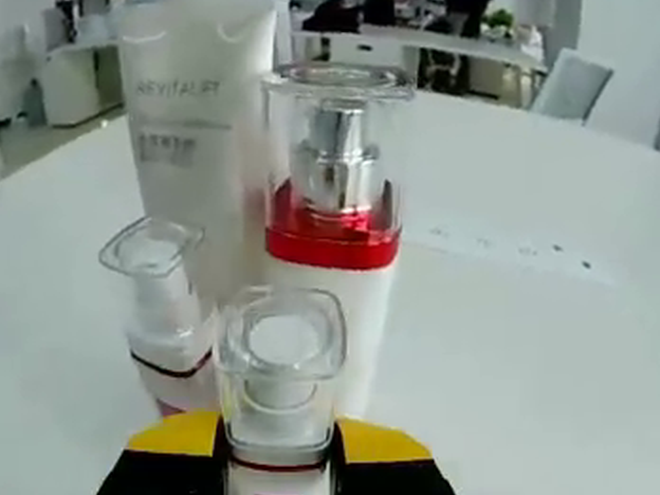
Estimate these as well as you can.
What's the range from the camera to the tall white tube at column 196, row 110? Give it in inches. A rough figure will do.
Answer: 4 in
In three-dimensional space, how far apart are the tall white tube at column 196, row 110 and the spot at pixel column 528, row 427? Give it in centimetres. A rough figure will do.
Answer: 22 cm
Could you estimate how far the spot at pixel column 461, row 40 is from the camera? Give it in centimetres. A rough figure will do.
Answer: 243 cm
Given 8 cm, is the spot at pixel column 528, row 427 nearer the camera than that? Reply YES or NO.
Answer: NO
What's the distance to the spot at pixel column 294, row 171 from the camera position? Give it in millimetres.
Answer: 108 mm
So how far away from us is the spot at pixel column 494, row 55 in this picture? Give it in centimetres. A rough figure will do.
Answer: 199 cm
